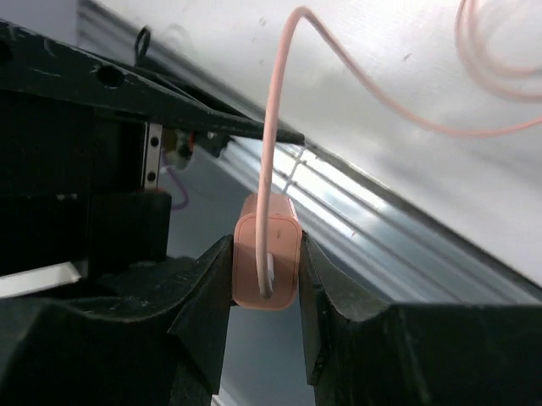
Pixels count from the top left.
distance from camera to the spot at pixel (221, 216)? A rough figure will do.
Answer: Approximately 49 cm.
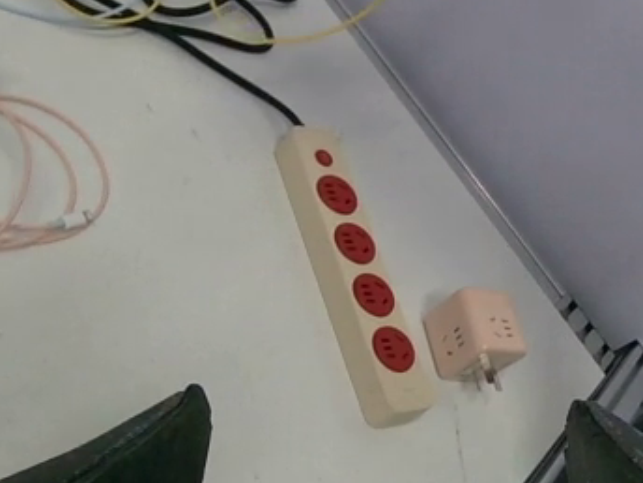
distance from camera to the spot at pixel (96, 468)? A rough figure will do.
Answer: Approximately 10 cm.
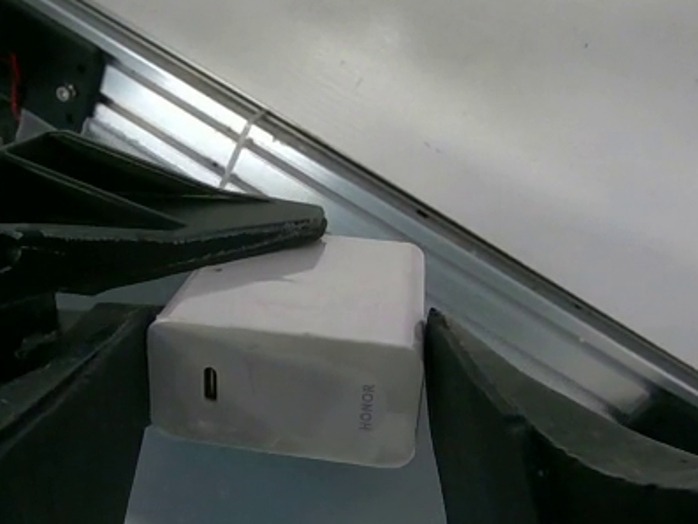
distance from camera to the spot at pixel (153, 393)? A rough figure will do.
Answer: Approximately 14 cm.
